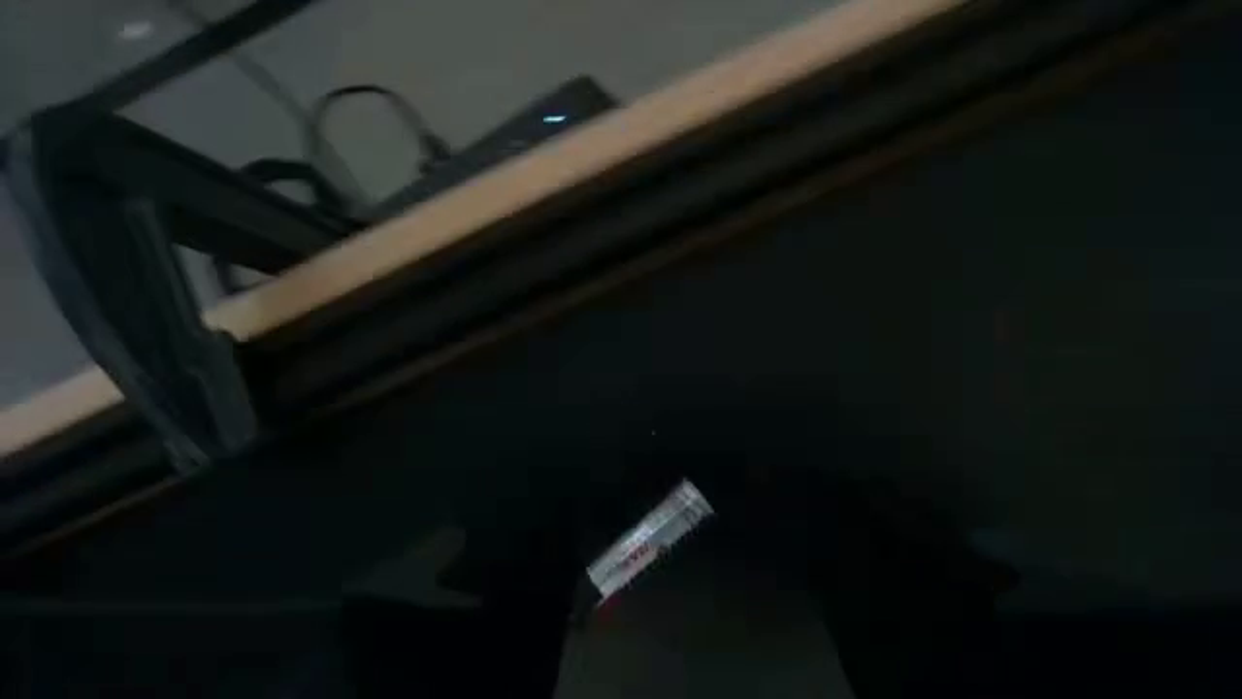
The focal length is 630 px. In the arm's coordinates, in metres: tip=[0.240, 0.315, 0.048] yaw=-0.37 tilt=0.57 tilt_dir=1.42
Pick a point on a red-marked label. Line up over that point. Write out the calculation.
Red-marked label: at (651, 538)
Going straight down, the gripper lands at: (693, 471)
Error right in the picture ≈ -0.012 m
Error up in the picture ≈ -0.017 m
Picture right, in the arm's axes = (cos(yaw), sin(yaw)) = (cos(-0.37), sin(-0.37)) = (0.932, -0.362)
Picture up, in the arm's axes = (-sin(yaw), cos(yaw)) = (0.362, 0.932)
Move = error right · picture right + error up · picture up = -0.012 · (0.932, -0.362) + (-0.017) · (0.362, 0.932) = (-0.017, -0.011) m
New position = tip + move = (0.240, 0.315) + (-0.017, -0.011) = (0.223, 0.304) m
Length of the move = √((-0.017)² + (-0.011)²) = 0.02025 m
Lined up before moving (within 0.02 m)? 0.02025 ≥ 0.02, so no
